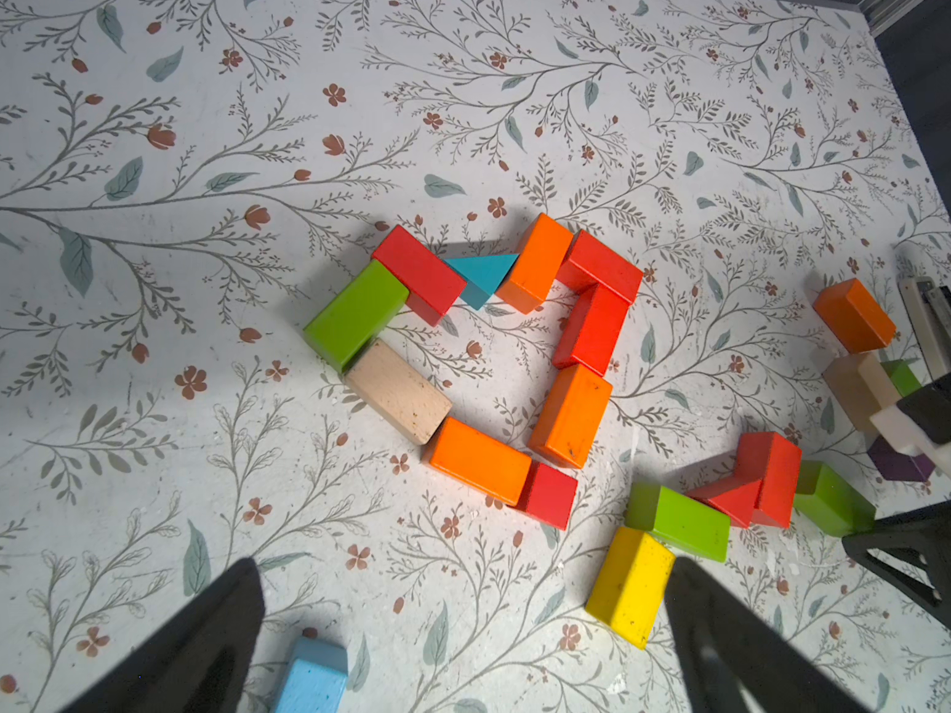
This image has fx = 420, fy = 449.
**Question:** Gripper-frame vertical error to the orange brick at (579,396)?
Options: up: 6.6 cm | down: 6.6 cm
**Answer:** down: 6.6 cm

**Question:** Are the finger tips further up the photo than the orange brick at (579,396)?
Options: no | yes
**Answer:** no

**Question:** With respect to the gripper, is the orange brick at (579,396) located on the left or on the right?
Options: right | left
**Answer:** right

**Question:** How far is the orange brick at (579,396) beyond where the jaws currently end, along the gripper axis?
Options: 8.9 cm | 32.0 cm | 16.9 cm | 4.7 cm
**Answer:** 16.9 cm

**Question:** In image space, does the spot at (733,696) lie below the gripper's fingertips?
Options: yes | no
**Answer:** yes

